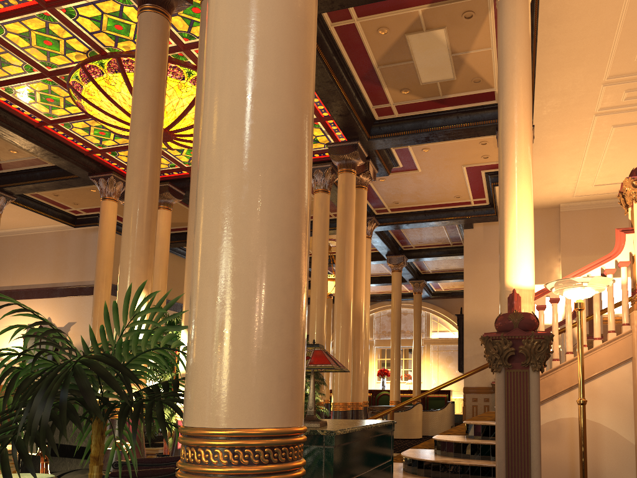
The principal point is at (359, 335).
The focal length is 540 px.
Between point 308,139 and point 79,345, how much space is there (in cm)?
1675

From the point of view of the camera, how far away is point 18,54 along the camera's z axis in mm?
8212

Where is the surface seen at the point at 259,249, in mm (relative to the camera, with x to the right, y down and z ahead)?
(-286, -238, 1507)

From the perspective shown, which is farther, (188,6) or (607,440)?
(188,6)

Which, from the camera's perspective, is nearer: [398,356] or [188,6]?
[188,6]

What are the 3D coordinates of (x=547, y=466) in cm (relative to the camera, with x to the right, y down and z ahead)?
(184, 128, 529)

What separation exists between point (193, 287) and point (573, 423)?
15.2 feet

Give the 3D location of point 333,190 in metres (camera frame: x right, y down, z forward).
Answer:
(-0.71, -3.44, 12.86)

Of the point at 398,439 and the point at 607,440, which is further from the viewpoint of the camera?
the point at 398,439

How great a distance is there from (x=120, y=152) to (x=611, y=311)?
415 inches

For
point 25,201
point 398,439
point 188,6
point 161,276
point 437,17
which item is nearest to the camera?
point 188,6

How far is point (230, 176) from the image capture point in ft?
5.01

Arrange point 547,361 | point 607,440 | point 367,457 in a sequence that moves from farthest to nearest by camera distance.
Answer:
point 547,361 > point 607,440 > point 367,457

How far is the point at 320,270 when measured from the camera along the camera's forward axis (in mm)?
11276

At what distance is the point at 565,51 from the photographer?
27.3ft

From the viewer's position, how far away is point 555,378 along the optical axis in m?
5.33

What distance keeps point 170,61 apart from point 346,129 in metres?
3.16

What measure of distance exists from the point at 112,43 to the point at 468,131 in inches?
237

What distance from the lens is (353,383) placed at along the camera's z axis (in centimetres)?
1078

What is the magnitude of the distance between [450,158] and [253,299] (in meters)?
11.2

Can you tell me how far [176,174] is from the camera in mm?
12696

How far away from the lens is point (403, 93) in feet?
30.5

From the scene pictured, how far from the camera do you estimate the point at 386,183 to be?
13166mm
